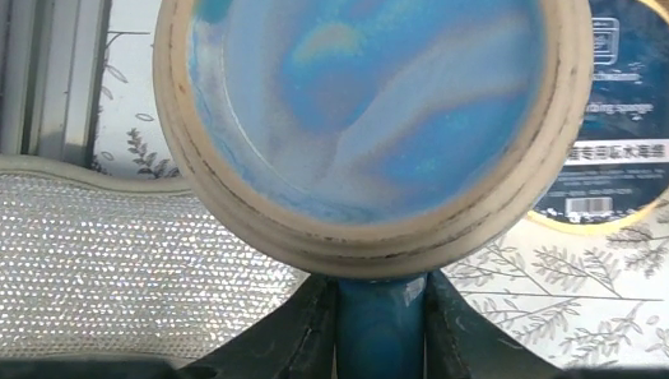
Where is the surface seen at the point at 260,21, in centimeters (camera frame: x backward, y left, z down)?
(-10.0, 1.3, -3.0)

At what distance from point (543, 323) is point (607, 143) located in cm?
10.2

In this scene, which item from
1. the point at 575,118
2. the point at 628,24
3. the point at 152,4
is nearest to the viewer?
the point at 575,118

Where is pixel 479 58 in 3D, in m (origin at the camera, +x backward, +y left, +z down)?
(-0.091, -0.025, -0.022)

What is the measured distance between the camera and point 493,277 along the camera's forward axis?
26.4 centimetres

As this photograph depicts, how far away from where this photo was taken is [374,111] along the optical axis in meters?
0.095

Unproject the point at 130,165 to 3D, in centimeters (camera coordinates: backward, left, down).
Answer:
(-24.3, 8.6, -1.0)

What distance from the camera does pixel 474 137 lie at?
0.297 feet

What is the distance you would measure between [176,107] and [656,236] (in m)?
0.259

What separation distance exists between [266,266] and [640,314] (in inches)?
7.72

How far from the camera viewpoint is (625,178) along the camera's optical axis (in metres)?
0.219

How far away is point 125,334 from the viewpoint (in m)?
0.239

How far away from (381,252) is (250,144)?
0.030 m

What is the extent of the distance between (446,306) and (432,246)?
0.059 feet

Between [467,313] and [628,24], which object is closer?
[467,313]

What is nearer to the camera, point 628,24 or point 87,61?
point 628,24

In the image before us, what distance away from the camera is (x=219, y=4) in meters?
0.101

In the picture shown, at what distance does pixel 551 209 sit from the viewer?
0.723ft

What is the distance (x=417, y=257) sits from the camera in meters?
0.093

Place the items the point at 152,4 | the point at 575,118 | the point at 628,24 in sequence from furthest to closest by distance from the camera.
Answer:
the point at 152,4 → the point at 628,24 → the point at 575,118

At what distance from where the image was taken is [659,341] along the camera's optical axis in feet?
0.906

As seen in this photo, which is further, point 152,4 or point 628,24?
point 152,4

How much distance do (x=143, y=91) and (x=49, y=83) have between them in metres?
0.039
